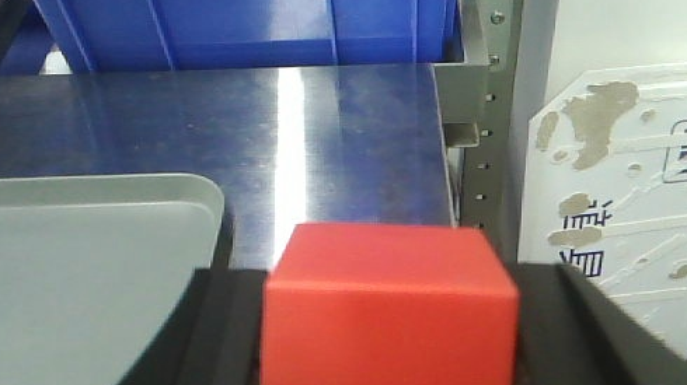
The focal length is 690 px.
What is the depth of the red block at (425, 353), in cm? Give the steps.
Physical span ≈ 3.2 cm
Edge pixels: (261, 353), (516, 353)
Apparent span = 516 − 261 = 255 px
Depth = focal length × physical span ÷ apparent span = 690 × 3.2 ÷ 255 = 8.7 cm
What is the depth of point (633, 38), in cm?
81.6
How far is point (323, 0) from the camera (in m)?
0.528
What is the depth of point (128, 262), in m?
0.398
